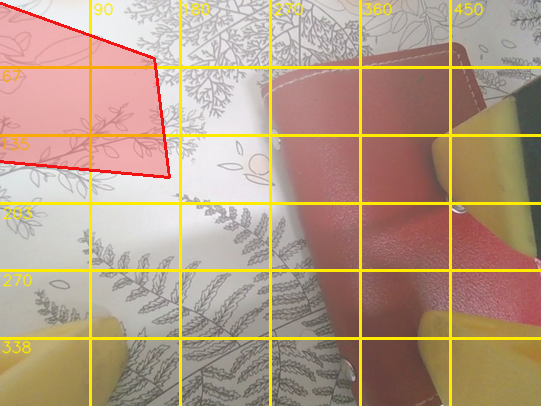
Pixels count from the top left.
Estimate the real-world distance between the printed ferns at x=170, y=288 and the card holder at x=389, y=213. 0.069 m.
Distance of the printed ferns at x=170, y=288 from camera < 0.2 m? Yes.
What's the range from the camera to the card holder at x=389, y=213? 0.096 m.
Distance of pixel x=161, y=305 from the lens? 0.097 m.
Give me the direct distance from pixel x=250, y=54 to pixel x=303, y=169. 0.048 m.
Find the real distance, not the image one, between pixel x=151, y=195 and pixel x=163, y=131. 0.021 m.
